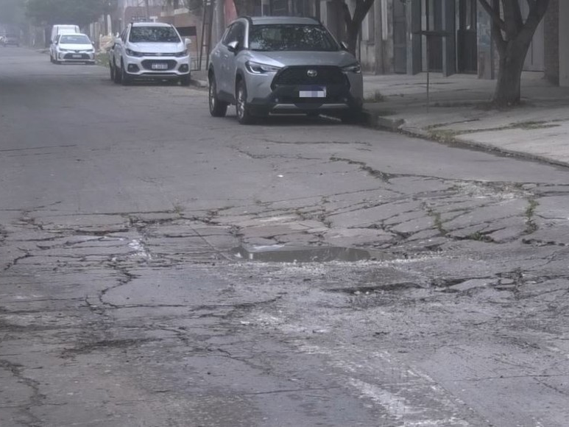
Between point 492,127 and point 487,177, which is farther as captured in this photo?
point 492,127

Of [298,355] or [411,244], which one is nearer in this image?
[298,355]

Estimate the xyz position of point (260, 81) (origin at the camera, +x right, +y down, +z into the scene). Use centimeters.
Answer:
(-38, -212, 1803)

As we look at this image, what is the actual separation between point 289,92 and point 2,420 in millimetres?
13374

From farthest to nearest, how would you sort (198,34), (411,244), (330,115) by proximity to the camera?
(198,34) → (330,115) → (411,244)

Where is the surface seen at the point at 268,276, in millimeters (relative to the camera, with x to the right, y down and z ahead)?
(-116, 450, 8056)

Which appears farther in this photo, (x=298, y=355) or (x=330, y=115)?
(x=330, y=115)

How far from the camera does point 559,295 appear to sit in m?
7.24

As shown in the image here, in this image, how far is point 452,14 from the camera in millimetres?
30670

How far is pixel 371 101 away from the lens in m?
22.1

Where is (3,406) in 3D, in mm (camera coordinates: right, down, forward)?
(-1308, 896, 5248)

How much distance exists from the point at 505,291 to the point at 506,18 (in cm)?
1146

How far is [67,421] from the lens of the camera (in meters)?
5.03

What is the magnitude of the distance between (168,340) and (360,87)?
1257 cm

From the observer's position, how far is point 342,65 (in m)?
18.3

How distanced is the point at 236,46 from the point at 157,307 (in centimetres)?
1255

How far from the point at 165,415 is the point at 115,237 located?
184 inches

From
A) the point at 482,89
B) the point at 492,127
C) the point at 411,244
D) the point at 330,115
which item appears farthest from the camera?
the point at 482,89

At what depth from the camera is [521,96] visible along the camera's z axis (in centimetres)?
2109

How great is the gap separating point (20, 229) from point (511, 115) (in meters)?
9.83

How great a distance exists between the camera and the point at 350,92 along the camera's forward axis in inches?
719

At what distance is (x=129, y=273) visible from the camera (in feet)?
27.0

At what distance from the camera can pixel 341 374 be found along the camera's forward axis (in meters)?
5.67
